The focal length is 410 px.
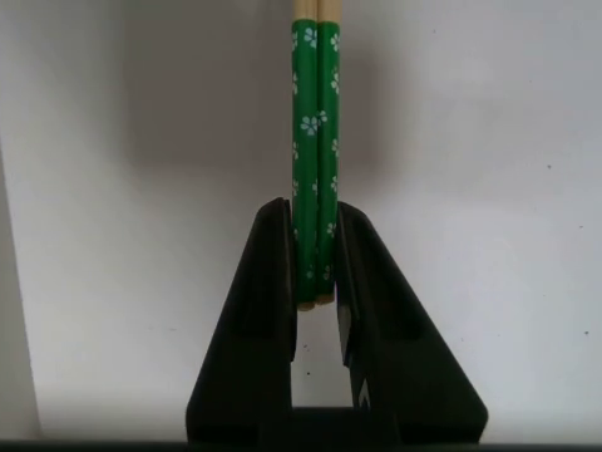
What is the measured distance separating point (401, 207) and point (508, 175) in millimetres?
45

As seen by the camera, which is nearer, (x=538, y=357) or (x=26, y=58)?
(x=26, y=58)

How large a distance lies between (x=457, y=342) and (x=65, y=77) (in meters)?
0.196

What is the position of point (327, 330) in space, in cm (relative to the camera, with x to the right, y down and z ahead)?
(1.2, 4.6, 18.0)

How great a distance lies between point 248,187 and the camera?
0.538 feet

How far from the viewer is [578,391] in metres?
0.201

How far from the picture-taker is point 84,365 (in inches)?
7.11

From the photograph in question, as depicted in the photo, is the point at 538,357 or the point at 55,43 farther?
the point at 538,357

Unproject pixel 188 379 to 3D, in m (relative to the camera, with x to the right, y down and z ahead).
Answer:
(-0.052, 0.071, 0.186)

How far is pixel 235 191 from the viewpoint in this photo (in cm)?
16.4

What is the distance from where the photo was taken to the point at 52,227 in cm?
16.1

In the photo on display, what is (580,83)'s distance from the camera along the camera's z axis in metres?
0.163

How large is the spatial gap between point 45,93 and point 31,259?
0.068 m

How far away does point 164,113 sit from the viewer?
153 mm

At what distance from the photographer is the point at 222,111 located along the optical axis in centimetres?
15.5

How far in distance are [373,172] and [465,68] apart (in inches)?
2.05

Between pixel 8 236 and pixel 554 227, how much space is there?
0.226m

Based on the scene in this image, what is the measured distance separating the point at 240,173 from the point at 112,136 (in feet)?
0.168

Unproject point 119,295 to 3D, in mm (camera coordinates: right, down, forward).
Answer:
(-78, 30, 172)

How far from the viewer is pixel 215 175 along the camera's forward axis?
0.530 ft
